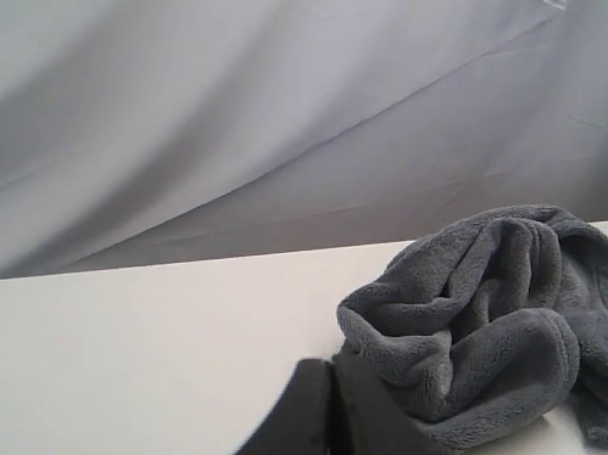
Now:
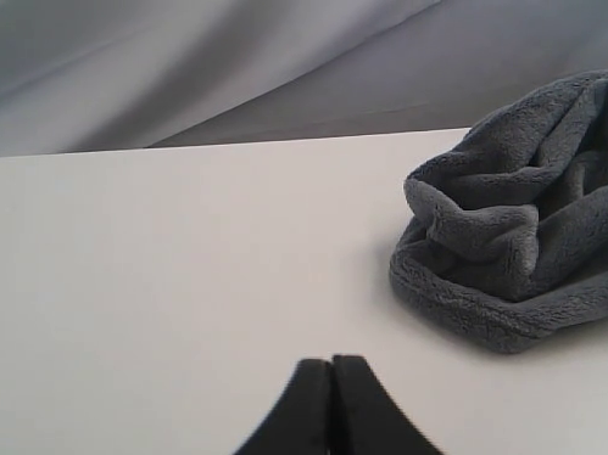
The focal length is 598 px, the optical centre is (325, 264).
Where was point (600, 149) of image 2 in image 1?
[500, 278]
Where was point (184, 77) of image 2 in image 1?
[134, 186]
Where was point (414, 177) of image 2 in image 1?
[345, 305]
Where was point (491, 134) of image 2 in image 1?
[408, 268]
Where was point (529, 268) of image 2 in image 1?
[443, 392]
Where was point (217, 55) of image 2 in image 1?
[166, 166]
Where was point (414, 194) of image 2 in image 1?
[345, 322]
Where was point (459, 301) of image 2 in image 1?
hidden
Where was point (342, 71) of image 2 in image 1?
[285, 177]
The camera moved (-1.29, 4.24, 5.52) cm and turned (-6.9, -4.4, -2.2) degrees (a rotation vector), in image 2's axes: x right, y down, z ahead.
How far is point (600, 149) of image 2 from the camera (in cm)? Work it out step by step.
Same point in image 1: (500, 278)
Lens distortion: small
Without the rotation = (500, 278) rotated by (6.9, 4.4, 2.2) degrees = (553, 213)
Parallax in y = 213 − 149 = 64 px
Pixels from centre = 213 − 264 = -51 px
Depth = (focal length × move down − pixels from centre × move ahead) / parallax = (598 × 4.24 − (-51) × 5.52) / 64 = (2535.52 − (-281.52)) / 64 = 2817.04 / 64 = 44.0 cm
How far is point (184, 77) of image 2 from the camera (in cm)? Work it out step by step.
Same point in image 1: (134, 186)
Lens distortion: small
Without the rotation = (134, 186) rotated by (6.9, 4.4, 2.2) degrees = (184, 107)
Parallax in y = 107 − 77 = 30 px
Pixels from centre = 107 − 264 = -157 px
Depth = (focal length × move down − pixels from centre × move ahead) / parallax = (598 × 4.24 − (-157) × 5.52) / 30 = (2535.52 − (-866.64)) / 30 = 3402.16 / 30 = 113.4 cm
